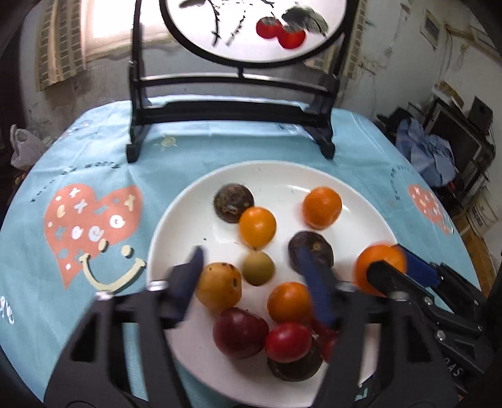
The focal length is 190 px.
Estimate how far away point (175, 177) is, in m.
0.23
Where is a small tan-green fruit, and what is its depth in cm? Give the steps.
Position in the image: (258, 268)
Edge pixels: (245, 280), (269, 256)
Size in pixels = sqrt((269 - 245)^2 + (280 - 256)^2) = 34 px
Physical size: about 2.9 cm
Distance from the camera = focal length * physical size / size in pixels = 190 * 2.9 / 34 = 16.2 cm
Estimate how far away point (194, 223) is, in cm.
18.3
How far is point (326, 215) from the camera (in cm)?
18.6
